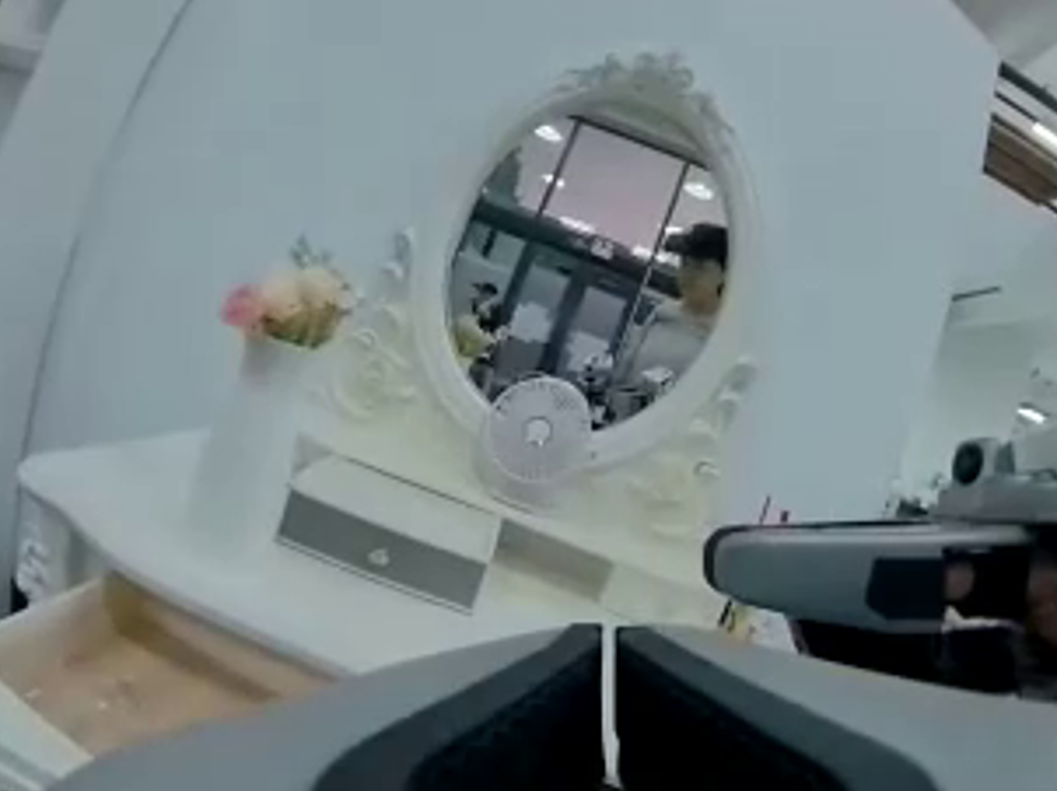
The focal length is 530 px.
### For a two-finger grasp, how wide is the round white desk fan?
Looks like 15.4 centimeters.

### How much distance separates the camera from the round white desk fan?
I'd estimate 73.2 centimeters.

